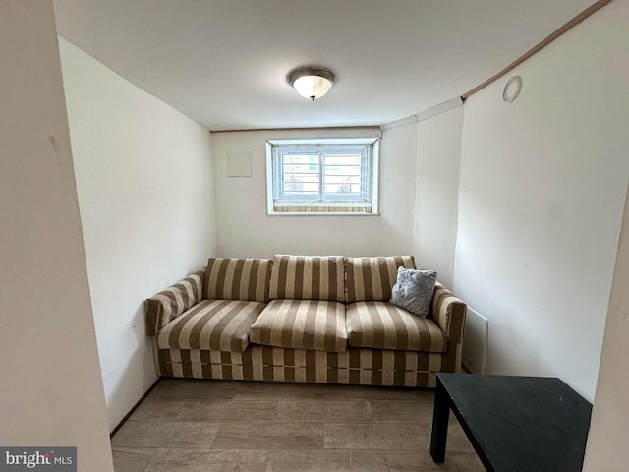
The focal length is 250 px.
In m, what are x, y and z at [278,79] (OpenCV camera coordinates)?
(-0.24, -1.04, 1.64)

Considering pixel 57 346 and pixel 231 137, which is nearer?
pixel 57 346

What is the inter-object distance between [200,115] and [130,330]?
1903 millimetres

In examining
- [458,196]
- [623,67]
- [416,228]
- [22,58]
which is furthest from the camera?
[416,228]

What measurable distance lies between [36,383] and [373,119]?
275 cm

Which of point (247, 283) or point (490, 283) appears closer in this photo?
point (490, 283)

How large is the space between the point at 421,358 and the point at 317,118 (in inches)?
88.8

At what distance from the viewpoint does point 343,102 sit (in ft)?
6.72

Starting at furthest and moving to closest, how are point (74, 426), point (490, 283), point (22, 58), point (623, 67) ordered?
point (490, 283)
point (623, 67)
point (74, 426)
point (22, 58)

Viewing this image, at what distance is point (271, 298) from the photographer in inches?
92.8

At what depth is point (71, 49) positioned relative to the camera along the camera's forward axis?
1245 mm

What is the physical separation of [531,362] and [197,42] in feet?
8.30

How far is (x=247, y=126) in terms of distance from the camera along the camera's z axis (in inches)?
105

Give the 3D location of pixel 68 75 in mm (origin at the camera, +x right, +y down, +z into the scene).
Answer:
(-1220, -796, 1223)

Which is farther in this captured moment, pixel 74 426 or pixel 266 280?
pixel 266 280

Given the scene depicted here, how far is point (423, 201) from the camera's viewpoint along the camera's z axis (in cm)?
252

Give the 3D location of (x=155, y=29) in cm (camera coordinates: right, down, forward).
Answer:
(-75, -97, 116)

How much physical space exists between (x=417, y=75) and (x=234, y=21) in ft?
3.82

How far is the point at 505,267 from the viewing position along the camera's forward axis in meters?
1.62

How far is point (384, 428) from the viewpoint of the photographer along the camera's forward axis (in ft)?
4.99

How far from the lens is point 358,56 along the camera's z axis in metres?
1.40

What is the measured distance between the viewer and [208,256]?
111 inches

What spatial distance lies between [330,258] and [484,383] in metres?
1.53
